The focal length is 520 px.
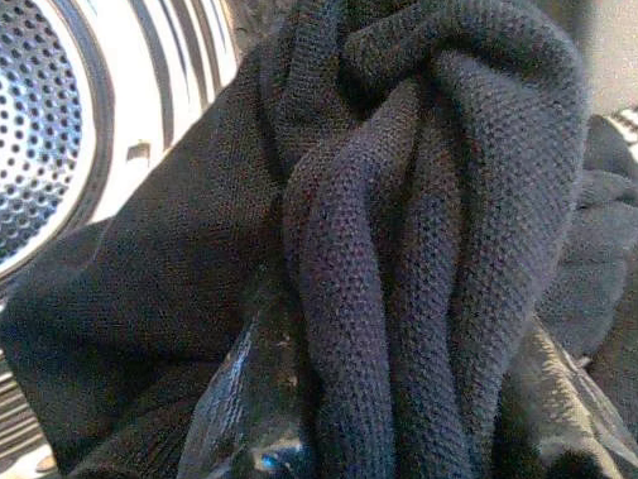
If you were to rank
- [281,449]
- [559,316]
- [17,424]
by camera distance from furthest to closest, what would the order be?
[17,424], [559,316], [281,449]

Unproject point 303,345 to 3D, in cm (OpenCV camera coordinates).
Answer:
(-0.2, 1.3, 6.1)

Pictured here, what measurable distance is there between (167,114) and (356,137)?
501 mm

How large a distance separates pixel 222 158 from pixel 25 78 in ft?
1.50

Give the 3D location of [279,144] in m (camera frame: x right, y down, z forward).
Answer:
(-0.007, -0.016, 0.088)

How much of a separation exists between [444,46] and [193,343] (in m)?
0.07

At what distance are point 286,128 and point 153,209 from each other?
0.04 meters

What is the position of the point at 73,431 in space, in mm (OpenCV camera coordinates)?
(-57, 45, 119)

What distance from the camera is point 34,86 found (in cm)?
46.8

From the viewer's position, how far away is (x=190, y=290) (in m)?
0.10

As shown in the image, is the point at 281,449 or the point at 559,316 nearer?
the point at 281,449

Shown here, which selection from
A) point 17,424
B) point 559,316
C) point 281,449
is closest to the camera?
point 281,449

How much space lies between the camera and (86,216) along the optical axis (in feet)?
1.67

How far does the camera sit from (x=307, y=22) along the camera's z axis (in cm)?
8.1

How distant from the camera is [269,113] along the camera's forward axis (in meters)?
0.09

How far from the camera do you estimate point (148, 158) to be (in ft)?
1.74

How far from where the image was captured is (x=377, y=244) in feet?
0.20

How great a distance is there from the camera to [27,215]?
1.569ft

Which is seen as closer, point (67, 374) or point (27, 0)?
point (67, 374)

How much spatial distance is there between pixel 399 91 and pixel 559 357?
0.04 metres

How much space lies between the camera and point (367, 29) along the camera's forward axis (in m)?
0.07

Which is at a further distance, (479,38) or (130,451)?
(130,451)

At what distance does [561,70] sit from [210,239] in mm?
66
